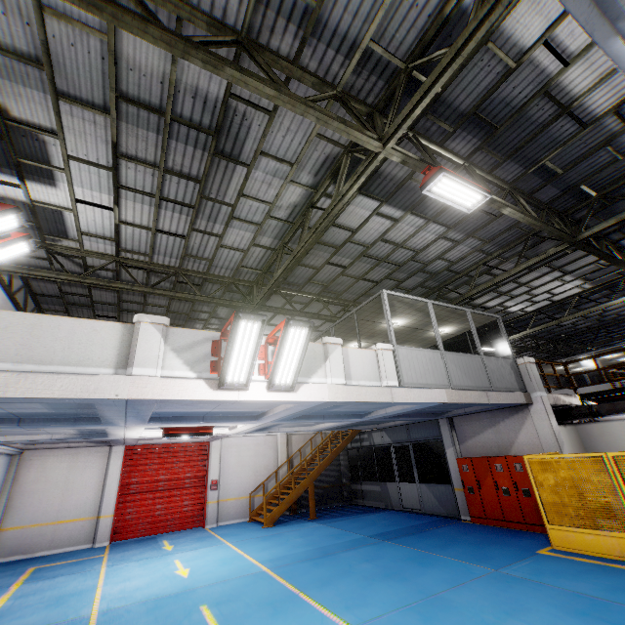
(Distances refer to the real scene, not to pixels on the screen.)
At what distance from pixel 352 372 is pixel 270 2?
23.7 feet

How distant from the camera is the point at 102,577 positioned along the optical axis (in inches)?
351

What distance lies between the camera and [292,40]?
5371 mm

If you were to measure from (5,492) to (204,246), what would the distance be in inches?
492

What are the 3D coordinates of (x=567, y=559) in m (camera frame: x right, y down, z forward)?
(6.15, 5.94, 7.53)

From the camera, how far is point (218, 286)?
12617mm

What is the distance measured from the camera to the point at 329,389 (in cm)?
726

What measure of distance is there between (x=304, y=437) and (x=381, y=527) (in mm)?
7547

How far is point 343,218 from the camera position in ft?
31.2

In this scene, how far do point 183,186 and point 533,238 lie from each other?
1171cm

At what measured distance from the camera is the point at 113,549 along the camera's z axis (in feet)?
39.8

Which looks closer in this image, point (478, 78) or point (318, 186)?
point (478, 78)

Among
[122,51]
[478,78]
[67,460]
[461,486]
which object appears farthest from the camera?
[67,460]

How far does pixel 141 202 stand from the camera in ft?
27.5

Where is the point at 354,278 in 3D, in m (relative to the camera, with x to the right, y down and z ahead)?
(1.71, -1.39, 12.85)

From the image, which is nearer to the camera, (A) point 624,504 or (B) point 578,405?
(A) point 624,504

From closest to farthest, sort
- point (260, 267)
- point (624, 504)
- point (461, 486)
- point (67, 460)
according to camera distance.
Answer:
point (624, 504), point (260, 267), point (461, 486), point (67, 460)

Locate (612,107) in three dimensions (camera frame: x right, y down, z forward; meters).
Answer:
(6.58, -4.48, 6.85)

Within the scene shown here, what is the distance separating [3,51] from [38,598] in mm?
11825

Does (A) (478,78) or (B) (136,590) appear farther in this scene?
(B) (136,590)

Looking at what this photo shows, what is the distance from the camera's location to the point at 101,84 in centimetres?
576

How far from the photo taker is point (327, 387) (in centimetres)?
726

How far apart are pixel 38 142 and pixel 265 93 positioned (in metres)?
5.34
